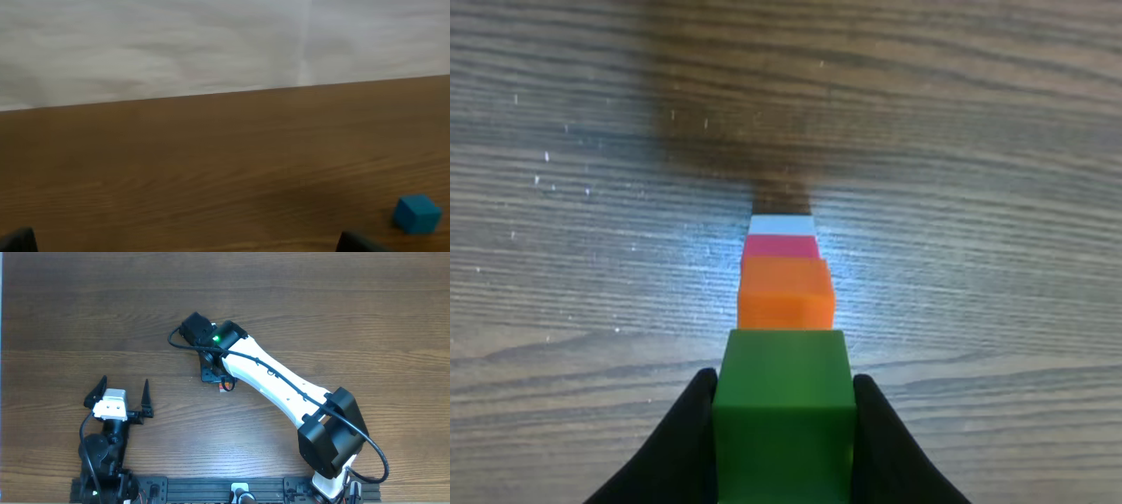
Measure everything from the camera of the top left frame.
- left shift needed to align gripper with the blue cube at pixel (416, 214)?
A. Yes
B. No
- B
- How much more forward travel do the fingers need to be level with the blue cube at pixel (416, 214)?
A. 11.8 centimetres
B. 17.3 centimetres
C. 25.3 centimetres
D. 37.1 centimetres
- B
